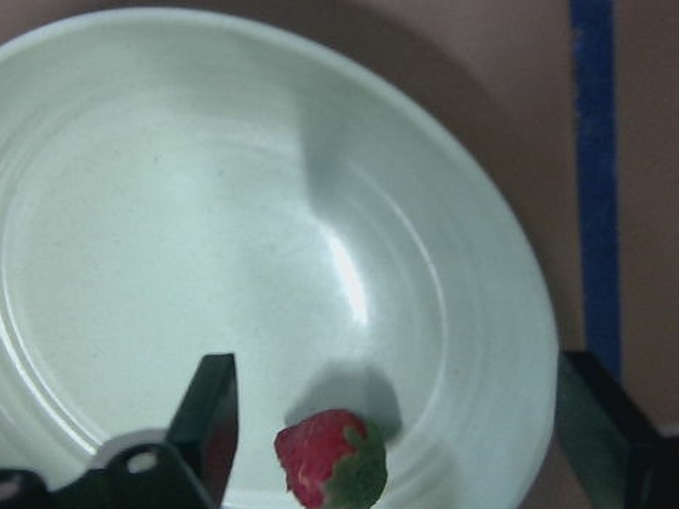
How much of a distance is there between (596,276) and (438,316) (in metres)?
0.04

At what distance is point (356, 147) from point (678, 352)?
0.11 meters

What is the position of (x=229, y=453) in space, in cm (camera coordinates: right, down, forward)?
(-1.7, 3.2, 10.9)

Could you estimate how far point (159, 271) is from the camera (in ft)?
0.68

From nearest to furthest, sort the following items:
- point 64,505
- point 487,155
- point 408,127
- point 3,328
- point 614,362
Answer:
point 64,505
point 408,127
point 487,155
point 614,362
point 3,328

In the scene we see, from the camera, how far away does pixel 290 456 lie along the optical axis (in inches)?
8.23

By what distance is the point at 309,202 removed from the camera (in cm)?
18.6

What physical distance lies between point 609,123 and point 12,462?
216 mm

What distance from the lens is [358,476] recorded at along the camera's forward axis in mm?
203

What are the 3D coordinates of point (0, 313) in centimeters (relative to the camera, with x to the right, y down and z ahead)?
(-10.9, 1.9, 21.9)

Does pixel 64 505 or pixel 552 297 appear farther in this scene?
pixel 552 297

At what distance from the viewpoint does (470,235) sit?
17.1 cm

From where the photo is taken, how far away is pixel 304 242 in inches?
7.60

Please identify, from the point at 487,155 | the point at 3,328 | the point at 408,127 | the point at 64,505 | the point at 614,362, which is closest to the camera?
the point at 64,505

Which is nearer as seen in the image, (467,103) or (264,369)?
(467,103)

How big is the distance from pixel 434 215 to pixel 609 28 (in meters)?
0.06

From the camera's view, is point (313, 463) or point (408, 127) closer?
point (408, 127)

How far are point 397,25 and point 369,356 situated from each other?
0.323ft

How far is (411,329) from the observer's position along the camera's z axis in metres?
0.20

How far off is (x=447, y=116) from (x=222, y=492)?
110mm

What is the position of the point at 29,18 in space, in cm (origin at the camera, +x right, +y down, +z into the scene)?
(-8.5, -6.5, 18.2)

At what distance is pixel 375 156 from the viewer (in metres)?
0.17

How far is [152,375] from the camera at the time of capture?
0.23 m
